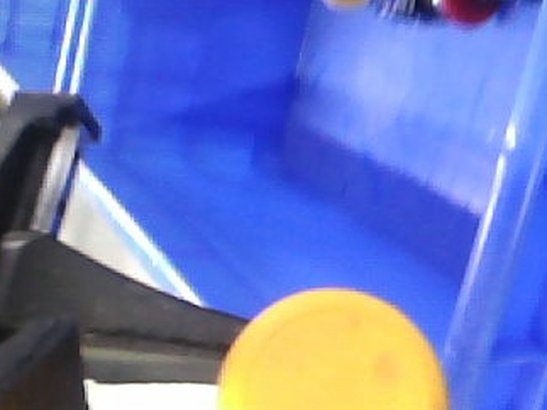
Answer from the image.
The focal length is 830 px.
### From the tips of the fingers, how far is it to the yellow button at pixel <331, 405>? Reply in plain English.
About 26mm.

